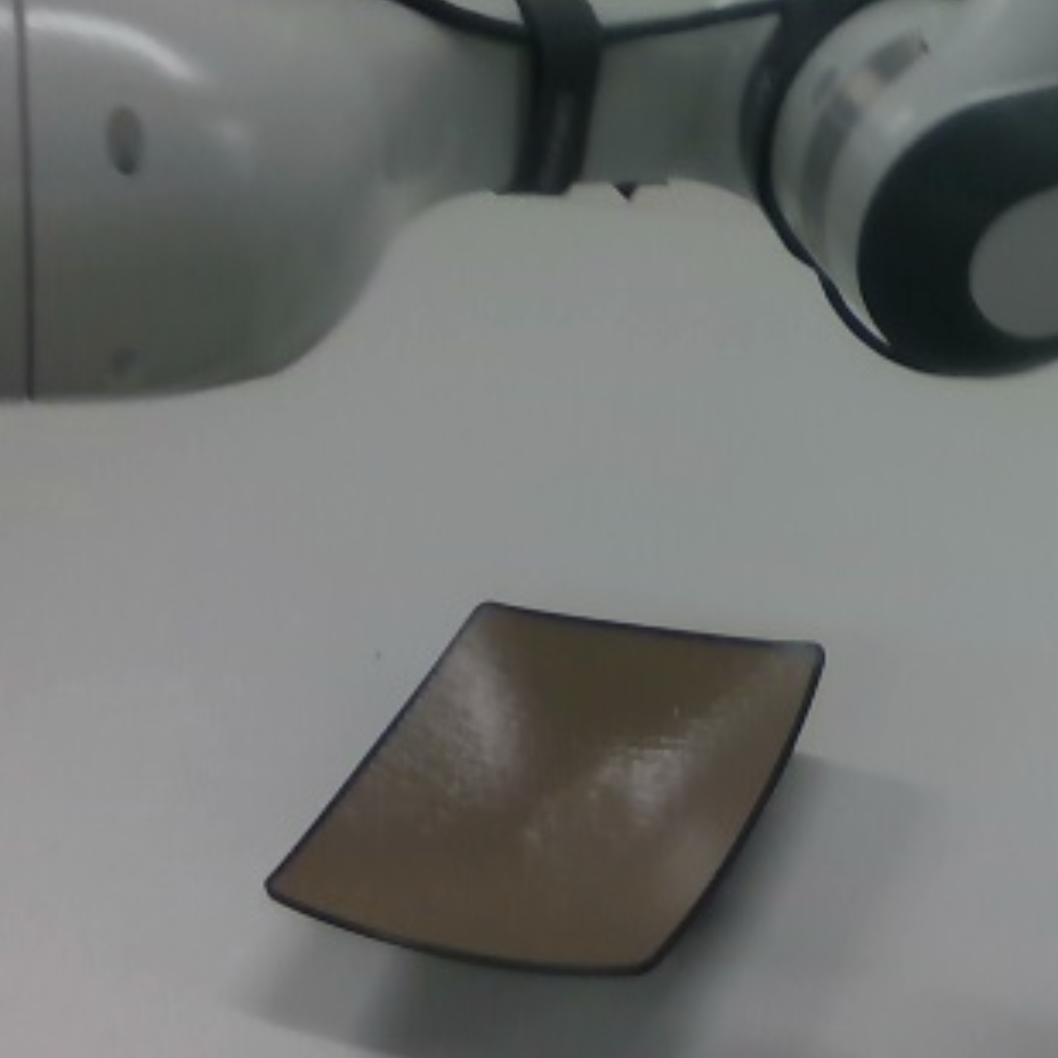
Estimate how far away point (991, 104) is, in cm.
56.1
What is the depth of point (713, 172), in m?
0.67
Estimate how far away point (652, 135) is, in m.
0.65
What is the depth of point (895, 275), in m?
0.57
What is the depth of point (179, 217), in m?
0.48
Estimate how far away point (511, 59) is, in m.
0.61
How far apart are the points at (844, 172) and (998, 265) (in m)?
0.05
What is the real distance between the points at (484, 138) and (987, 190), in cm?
15.9
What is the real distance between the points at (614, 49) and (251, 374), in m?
0.17
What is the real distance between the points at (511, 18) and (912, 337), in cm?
15.2
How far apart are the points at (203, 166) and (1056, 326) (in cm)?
23.3
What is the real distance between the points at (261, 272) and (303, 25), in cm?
6.4
